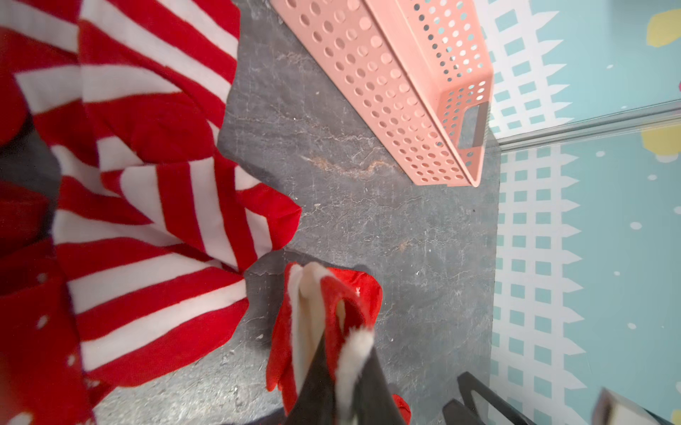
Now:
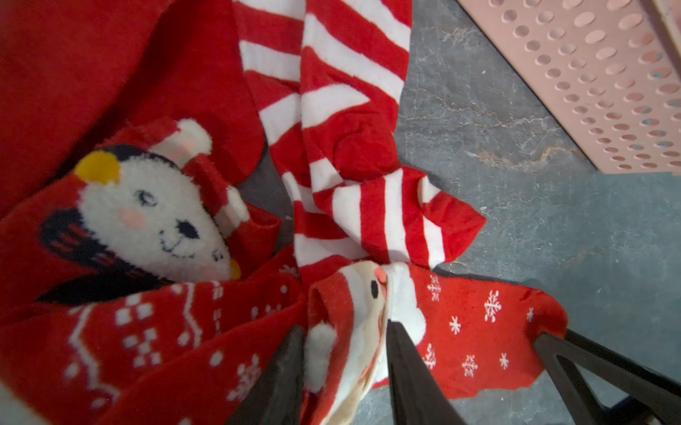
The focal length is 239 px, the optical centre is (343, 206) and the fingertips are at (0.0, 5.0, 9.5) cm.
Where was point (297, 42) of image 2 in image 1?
[75, 12]
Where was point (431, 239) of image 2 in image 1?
[255, 227]
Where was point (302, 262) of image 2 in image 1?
[61, 239]
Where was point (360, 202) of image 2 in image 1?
[158, 184]
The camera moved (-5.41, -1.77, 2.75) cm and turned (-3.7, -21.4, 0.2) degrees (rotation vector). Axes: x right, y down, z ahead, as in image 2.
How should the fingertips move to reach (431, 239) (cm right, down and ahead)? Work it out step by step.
Match in image 1: (255, 227)
Lens distortion: small
Without the rotation = (255, 227) rotated by (3.7, 21.4, -0.2) degrees = (348, 211)
Parallax in x = 348 − 431 = -83 px
Pixels from centre = 348 − 343 = 5 px
Depth = (focal length × move right − pixels from centre × move ahead) ÷ parallax = (239 × (-5.41) − 5 × 2.75) ÷ (-83) = (-1292.99 − 13.75) ÷ (-83) = -1306.74 ÷ (-83) = 15.7 cm
Right of the camera ≈ 5.8 cm
Down from the camera ≈ 2.0 cm
Offset = (right, down, depth) − fingertips = (5.8, 2.0, 15.7) − (0.0, 5.0, 9.5) = (5.8, -3.0, 6.2) cm
If I closed now, would that point be between the fingertips? no
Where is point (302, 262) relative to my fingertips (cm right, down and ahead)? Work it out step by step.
Match in image 1: (61, 239)
Lens distortion: small
Without the rotation = (61, 239) rotated by (3.7, 21.4, -0.2) degrees = (215, 217)
Parallax in x = 215 − 302 = -87 px
Pixels from centre = 215 − 343 = -128 px
Depth = (focal length × move right − pixels from centre × move ahead) ÷ parallax = (239 × (-5.41) − (-128) × 2.75) ÷ (-87) = (-1292.99 − (-352)) ÷ (-87) = -940.99 ÷ (-87) = 10.8 cm
Right of the camera = (x − centre x) × depth ÷ focal length = (302 − 343) × 10.8 ÷ 239 = -1.9 cm
Down from the camera = (y − centre y) × depth ÷ focal length = (262 − 206) × 10.8 ÷ 239 = 2.5 cm
Offset = (right, down, depth) − fingertips = (-1.9, 2.5, 10.8) − (0.0, 5.0, 9.5) = (-1.9, -2.5, 1.3) cm
If I closed now, would that point be between the fingertips? no
